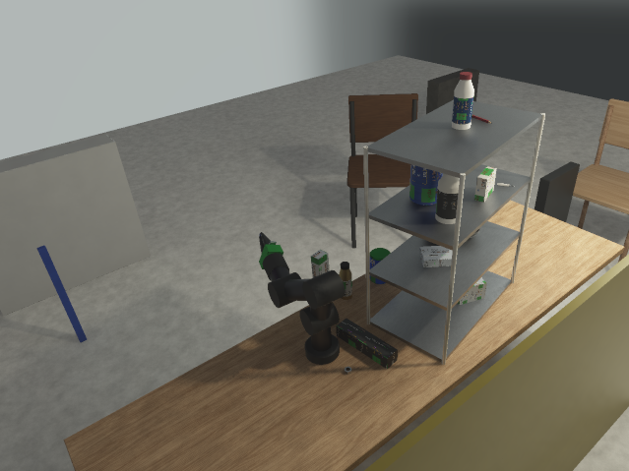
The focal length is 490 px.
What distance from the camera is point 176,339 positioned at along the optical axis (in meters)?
2.531

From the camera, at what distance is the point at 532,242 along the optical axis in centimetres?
184.4

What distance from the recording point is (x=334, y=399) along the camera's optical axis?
51.69 inches

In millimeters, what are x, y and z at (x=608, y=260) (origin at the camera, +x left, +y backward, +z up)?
(-1064, -1727, -89)

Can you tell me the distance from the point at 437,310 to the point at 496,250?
26.5cm

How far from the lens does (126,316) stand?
271.5cm

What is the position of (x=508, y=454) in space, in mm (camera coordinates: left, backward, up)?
(-471, -1171, -531)

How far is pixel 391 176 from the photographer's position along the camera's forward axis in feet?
9.465

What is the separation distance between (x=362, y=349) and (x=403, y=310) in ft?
0.714

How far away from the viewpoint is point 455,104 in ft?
4.110

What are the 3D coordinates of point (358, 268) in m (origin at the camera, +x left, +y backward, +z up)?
(-0.268, -2.912, -0.199)

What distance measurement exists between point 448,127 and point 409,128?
0.102 metres

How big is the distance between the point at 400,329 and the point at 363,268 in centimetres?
141.7

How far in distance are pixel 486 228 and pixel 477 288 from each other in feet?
0.649

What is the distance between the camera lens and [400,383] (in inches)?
52.67

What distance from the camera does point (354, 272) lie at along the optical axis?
2.883 metres

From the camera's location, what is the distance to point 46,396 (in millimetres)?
2287
